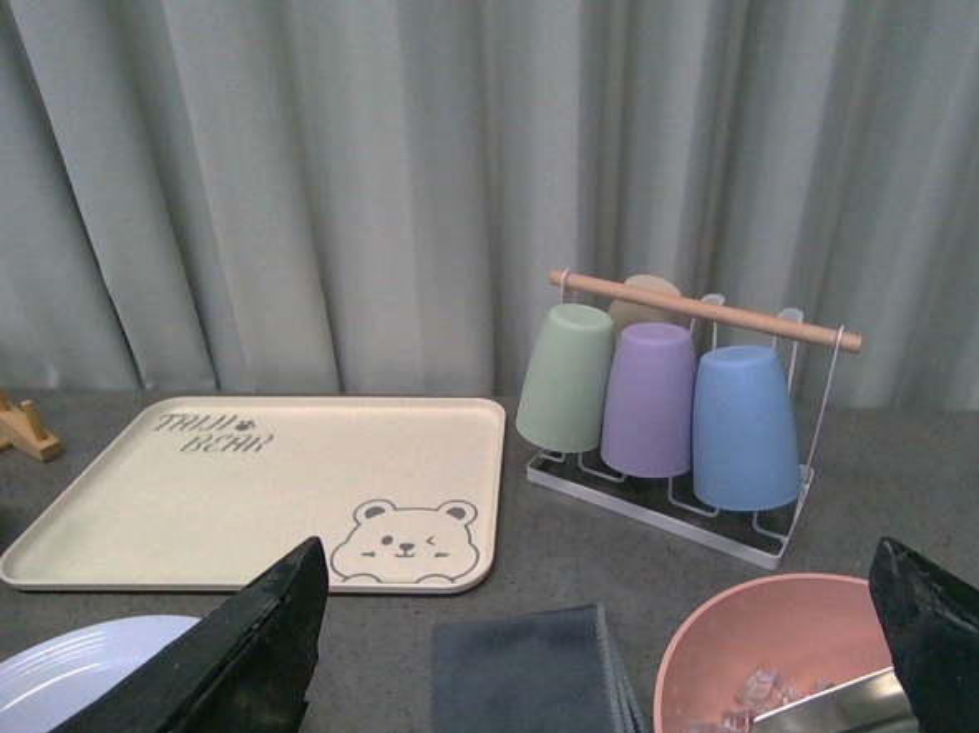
Which direction, right or left, takes the gripper farther from the pink bowl at pixel <802, 626>? left
Which is it in the photo: is the grey cloth at pixel <536, 717> to the left or to the right of the pink bowl at pixel <802, 626>? left
